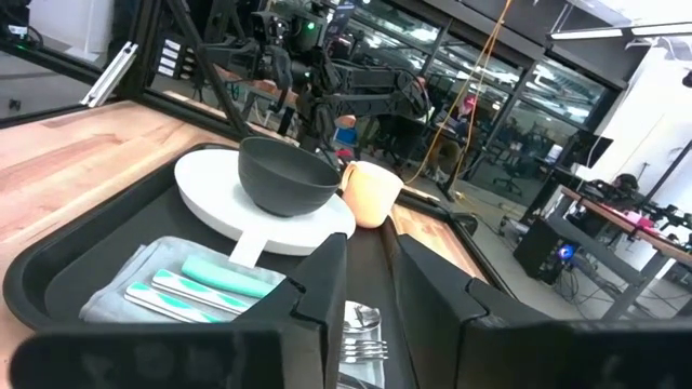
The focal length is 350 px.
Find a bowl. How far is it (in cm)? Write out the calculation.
Location: (289, 179)
Edges: (238, 162), (329, 198)
Size in pixels = √((329 − 238)² + (198 − 162)²) = 98 px
Real size ≈ 12.6 cm
Depth = focal length × real size ÷ size in pixels = 350 × 12.6 ÷ 98 = 45.0 cm
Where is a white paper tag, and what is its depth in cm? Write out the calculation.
Location: (251, 243)
Edges: (240, 264), (258, 230)
Size in pixels = √((258 − 240)² + (264 − 230)²) = 38 px
Real size ≈ 4.1 cm
Depth = focal length × real size ÷ size in pixels = 350 × 4.1 ÷ 38 = 37.8 cm
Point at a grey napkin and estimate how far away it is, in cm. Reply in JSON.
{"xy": [106, 308], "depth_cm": 25.1}
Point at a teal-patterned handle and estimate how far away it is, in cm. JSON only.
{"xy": [167, 280], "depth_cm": 29.6}
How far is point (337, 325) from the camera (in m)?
0.08
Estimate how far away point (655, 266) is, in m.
2.66
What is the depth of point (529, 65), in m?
3.97
